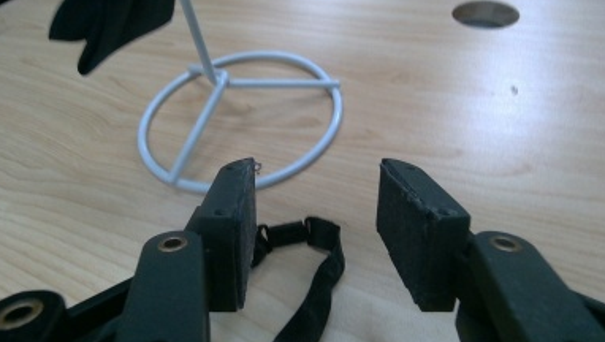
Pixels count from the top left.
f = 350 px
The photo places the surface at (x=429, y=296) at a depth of 78 mm.
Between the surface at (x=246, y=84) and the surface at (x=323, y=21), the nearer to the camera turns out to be the surface at (x=246, y=84).
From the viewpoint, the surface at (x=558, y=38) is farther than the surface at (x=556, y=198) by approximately 84 mm.
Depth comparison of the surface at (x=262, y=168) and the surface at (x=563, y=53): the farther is the surface at (x=563, y=53).
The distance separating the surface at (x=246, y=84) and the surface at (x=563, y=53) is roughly 218 mm.
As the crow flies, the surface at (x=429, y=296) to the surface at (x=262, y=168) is 134 mm.
